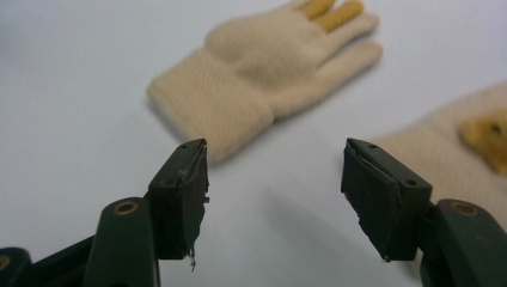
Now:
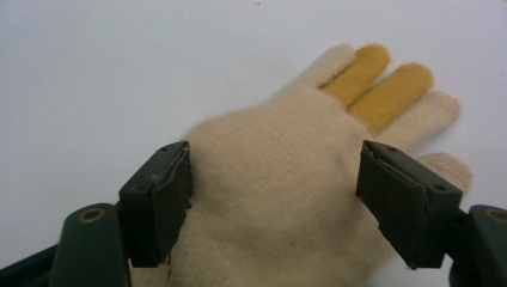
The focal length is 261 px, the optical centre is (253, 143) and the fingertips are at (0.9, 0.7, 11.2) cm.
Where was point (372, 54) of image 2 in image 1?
out of view
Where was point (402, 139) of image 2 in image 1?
[344, 34]
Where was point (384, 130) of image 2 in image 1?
[333, 30]
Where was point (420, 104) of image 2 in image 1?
[355, 18]
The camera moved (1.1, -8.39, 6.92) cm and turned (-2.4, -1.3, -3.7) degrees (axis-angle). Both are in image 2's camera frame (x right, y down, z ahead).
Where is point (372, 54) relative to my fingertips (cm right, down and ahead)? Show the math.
Match in image 1: out of view, so can't triangulate
Depth by eye ≈ 14.6 cm
Right of the camera = (x − centre x) × depth ÷ focal length = (372 − 253) × 14.6 ÷ 261 = 6.7 cm
Down from the camera = (y − centre y) × depth ÷ focal length = (54 − 143) × 14.6 ÷ 261 = -5.0 cm
Offset = (right, down, depth) − fingertips = (6.7, -5.0, 14.6) − (0.9, 0.7, 11.2) = (5.8, -5.7, 3.4) cm
Would closing now pinch that exact spot? no
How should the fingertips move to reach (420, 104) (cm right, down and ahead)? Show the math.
Match in image 1: (355, 18)
Lens distortion: small
With the camera's turn undone = (355, 18) rotated by (2.4, 1.3, 3.7) degrees = (373, 10)
Disparity in y = 10 − 104 = -94 px
Pixels from centre = 10 − 143 = -133 px
Depth = (focal length × move down − pixels from centre × move ahead) ÷ disparity = (261 × (-8.39) − (-133) × 6.92) ÷ (-94) = (-2189.79 − (-920.36)) ÷ (-94) = -1269.43 ÷ (-94) = 13.5 cm
Right of the camera = (x − centre x) × depth ÷ focal length = (420 − 253) × 13.5 ÷ 261 = 8.6 cm
Down from the camera = (y − centre y) × depth ÷ focal length = (104 − 143) × 13.5 ÷ 261 = -2.0 cm
Offset = (right, down, depth) − fingertips = (8.6, -2.0, 13.5) − (0.9, 0.7, 11.2) = (7.7, -2.7, 2.3) cm
Would closing now pinch that exact spot? no
